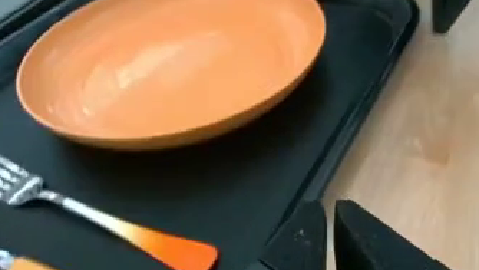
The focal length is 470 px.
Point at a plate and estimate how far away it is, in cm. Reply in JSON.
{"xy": [184, 53], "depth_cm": 43.9}
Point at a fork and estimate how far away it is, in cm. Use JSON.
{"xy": [2, 178], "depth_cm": 33.9}
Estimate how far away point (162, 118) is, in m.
0.37
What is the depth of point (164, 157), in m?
0.34
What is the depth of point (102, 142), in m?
0.32
